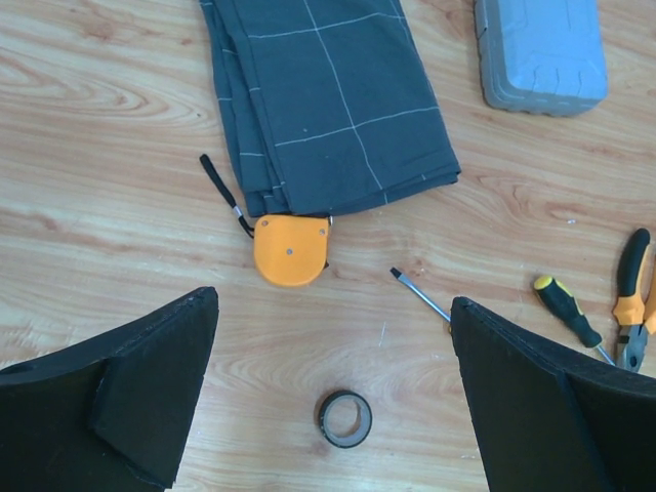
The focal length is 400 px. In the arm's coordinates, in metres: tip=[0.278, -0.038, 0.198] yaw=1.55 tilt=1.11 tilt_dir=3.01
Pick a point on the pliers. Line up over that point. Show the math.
Pliers: pixel (637, 315)
Spot straight below the gripper: (283, 321)
Gap right in the image ≈ 0.341 m
Gap up in the image ≈ 0.015 m
Image right, in the arm's axes = (cos(yaw), sin(yaw)) = (cos(1.55), sin(1.55)) = (0.021, 1.000)
Image up, in the arm's axes = (-sin(yaw), cos(yaw)) = (-1.000, 0.021)
Move = gap right * image right + gap up * image up = 0.341 * (0.021, 1.000) + 0.015 * (-1.000, 0.021) = (-0.008, 0.341) m
Goal = tip + move = (0.278, -0.038) + (-0.008, 0.341) = (0.270, 0.303) m
Length of the move = sqrt((-0.008)^2 + 0.341^2) = 0.341 m
Lined up already (within 0.02 m)? 0.341 >= 0.02, so no
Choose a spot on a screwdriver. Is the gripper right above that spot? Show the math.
Screwdriver: pixel (551, 292)
Spot straight below the gripper: (283, 321)
Gap right in the image ≈ 0.240 m
Gap up in the image ≈ 0.032 m
Image right, in the arm's axes = (cos(yaw), sin(yaw)) = (cos(1.55), sin(1.55)) = (0.021, 1.000)
Image up, in the arm's axes = (-sin(yaw), cos(yaw)) = (-1.000, 0.021)
Move = gap right * image right + gap up * image up = 0.240 * (0.021, 1.000) + 0.032 * (-1.000, 0.021) = (-0.027, 0.241) m
Goal = tip + move = (0.278, -0.038) + (-0.027, 0.241) = (0.251, 0.203) m
Length of the move = sqrt((-0.027)^2 + 0.241^2) = 0.243 m
Lined up (within 0.02 m)? 0.243 >= 0.02, so no
